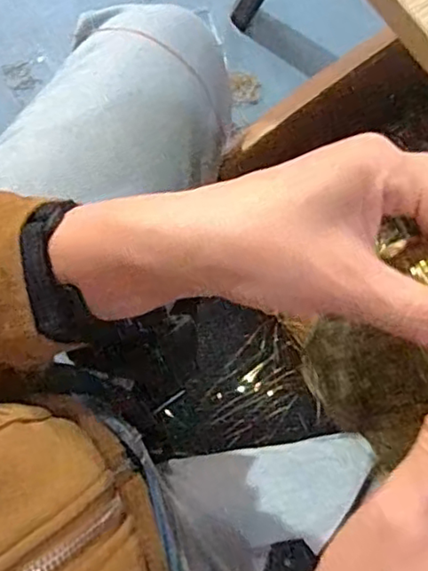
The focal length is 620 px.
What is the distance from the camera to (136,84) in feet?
1.74

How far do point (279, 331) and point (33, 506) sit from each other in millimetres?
374

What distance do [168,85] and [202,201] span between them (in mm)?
327

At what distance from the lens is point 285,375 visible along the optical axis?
578 mm

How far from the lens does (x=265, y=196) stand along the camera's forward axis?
235mm

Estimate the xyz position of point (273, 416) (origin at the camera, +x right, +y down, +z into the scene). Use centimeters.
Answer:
(5.4, 11.4, 56.8)

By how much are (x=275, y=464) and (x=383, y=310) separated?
31.8 centimetres

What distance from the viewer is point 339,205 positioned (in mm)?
227

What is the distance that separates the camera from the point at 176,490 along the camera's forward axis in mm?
498

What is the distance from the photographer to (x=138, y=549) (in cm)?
26.8

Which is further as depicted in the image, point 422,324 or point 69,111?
point 69,111

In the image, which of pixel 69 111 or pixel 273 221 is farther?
pixel 69 111

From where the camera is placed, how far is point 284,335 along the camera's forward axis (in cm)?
58.5

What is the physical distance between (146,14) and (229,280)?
0.43 metres

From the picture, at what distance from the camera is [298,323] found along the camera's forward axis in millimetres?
585

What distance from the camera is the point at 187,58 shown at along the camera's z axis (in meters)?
0.55

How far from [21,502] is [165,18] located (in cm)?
47.7

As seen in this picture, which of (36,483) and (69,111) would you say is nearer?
(36,483)

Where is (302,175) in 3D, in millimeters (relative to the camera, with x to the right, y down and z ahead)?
(34, -43, 236)

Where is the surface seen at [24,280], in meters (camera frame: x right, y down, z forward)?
(-0.084, -0.003, 0.274)
